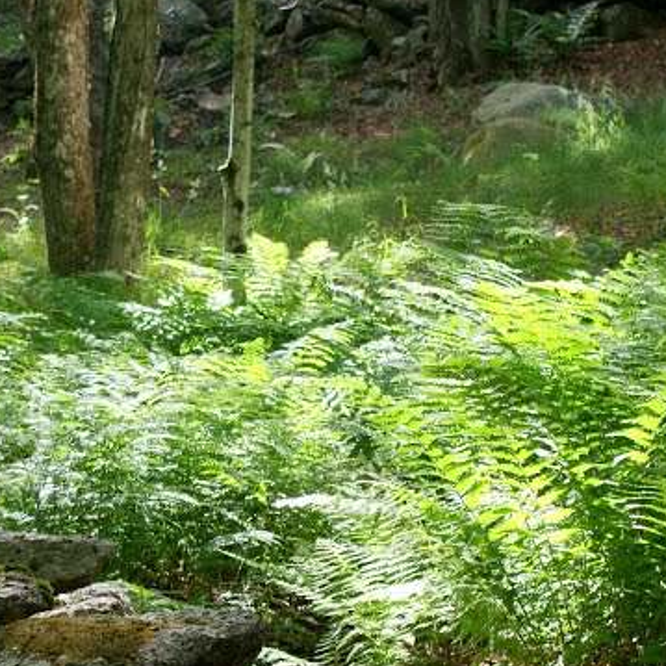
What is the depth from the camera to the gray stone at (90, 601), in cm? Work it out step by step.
Edges: (46, 611), (135, 611)
Actual span across the view ≈ 27.7 cm
Span in pixels = 135 − 46 = 89 px
Focal length ≈ 1380 px
Distance from the camera = focal length × actual span / span in pixels = 1380 × 27.7 / 89 = 429.5 cm
